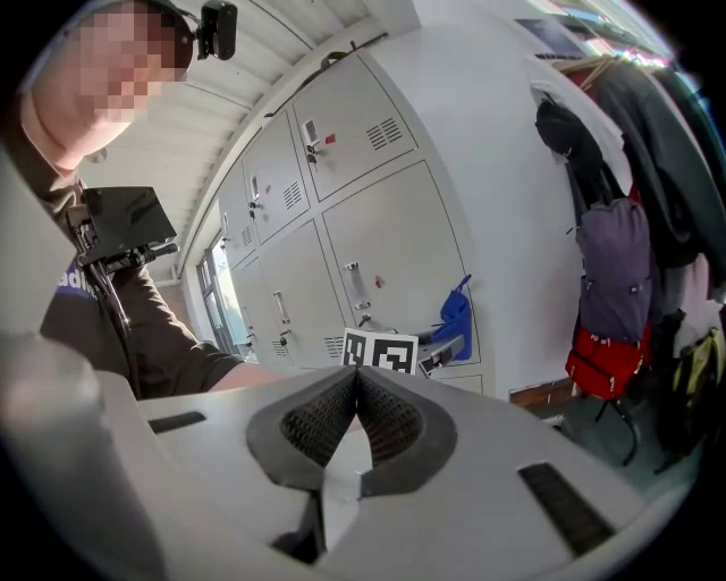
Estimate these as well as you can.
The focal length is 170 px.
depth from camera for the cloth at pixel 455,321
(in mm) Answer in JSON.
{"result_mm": 266}
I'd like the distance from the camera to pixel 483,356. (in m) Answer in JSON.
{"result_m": 0.292}
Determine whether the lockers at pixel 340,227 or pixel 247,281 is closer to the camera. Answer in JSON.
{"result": "lockers at pixel 340,227"}
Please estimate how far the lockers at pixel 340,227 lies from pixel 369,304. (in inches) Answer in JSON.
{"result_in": 7.5}
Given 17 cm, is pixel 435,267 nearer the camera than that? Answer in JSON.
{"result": false}
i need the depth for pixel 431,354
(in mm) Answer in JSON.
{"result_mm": 218}
